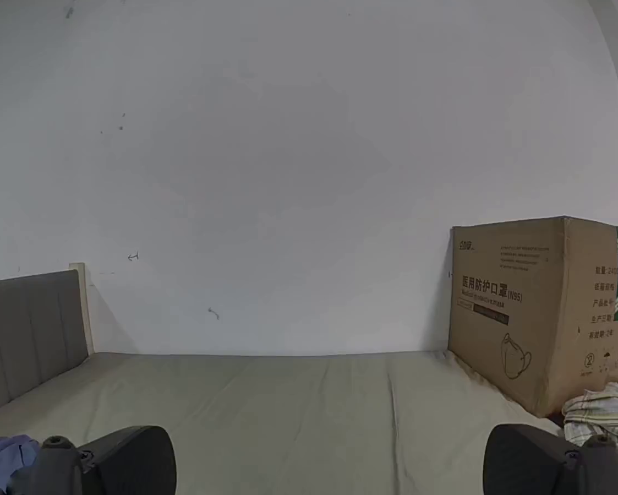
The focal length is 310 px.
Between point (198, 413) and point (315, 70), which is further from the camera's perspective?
point (315, 70)

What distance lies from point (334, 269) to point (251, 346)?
42.6cm

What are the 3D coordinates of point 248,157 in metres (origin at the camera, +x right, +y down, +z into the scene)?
(-0.226, -0.339, 1.133)

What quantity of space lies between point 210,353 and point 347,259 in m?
0.637

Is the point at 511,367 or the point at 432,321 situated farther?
the point at 432,321

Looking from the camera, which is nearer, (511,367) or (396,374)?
(511,367)

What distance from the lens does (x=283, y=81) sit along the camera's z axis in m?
1.134

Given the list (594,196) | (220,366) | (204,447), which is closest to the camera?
(204,447)

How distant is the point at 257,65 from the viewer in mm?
1132

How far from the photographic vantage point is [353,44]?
1.138 m

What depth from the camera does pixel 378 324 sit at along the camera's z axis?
1137mm

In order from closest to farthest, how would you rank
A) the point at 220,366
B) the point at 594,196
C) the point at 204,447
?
the point at 204,447
the point at 220,366
the point at 594,196

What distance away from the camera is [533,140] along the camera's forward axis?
111.0 centimetres

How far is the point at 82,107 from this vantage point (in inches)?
44.09

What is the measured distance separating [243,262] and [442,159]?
859 mm

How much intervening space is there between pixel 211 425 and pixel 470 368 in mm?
851

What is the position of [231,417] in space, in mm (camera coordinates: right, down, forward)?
(-189, 396, 652)

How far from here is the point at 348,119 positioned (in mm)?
1137

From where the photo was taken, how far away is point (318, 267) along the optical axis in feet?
3.727

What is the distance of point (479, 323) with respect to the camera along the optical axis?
35.84 inches

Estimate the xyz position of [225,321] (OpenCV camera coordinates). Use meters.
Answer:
(-0.315, 0.271, 1.126)

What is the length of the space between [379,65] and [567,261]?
1.013m

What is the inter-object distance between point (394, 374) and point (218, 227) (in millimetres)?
801
